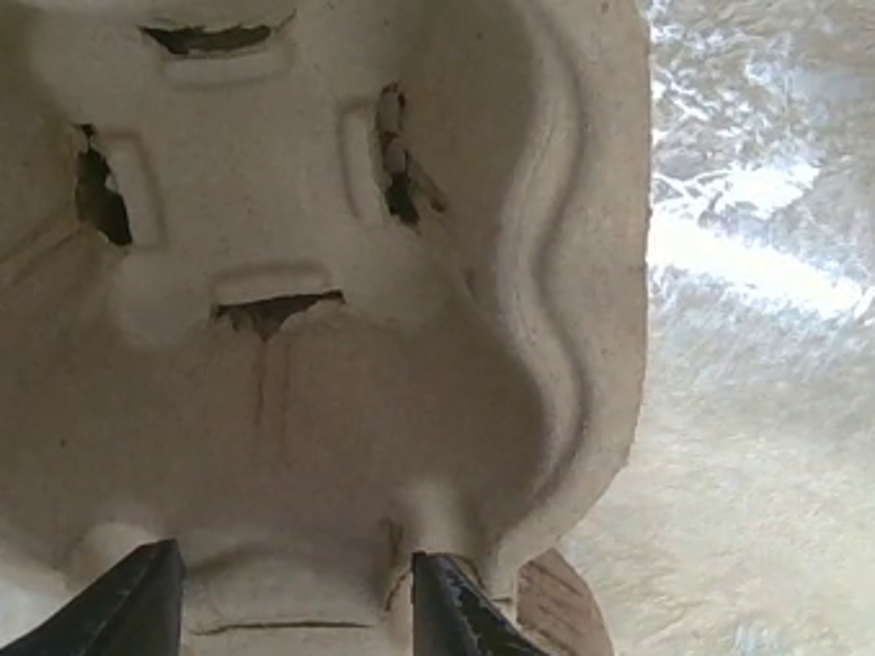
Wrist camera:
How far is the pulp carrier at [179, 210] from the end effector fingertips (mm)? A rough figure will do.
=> About 58 mm
